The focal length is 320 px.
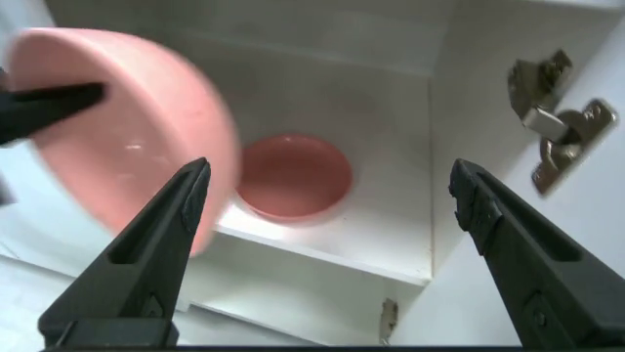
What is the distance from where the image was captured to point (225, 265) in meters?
0.582

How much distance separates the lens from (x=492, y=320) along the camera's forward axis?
25.6cm

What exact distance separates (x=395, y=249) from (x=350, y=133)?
208 millimetres

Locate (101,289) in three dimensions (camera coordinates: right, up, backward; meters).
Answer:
(-0.043, -0.023, -0.065)

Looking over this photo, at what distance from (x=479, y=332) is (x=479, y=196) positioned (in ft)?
0.763

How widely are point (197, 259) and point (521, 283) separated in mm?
592

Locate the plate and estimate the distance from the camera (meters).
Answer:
(292, 176), 0.461 meters

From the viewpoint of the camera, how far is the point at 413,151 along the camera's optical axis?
0.511 metres

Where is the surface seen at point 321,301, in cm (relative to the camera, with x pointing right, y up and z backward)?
(2.1, -21.4, -54.3)

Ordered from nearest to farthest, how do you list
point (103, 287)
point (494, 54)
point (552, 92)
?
point (103, 287) < point (552, 92) < point (494, 54)

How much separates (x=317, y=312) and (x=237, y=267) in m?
0.164

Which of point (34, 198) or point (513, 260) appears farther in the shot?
point (34, 198)

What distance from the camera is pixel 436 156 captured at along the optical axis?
48.4 centimetres

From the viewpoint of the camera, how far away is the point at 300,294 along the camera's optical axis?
550mm

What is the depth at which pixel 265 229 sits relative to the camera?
0.408 metres

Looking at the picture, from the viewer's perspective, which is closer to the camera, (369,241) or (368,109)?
(369,241)

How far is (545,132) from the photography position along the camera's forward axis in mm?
201

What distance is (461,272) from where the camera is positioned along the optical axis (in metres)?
0.315

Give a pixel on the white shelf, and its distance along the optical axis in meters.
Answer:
(380, 243), 0.406 meters

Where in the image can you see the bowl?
[127, 127]
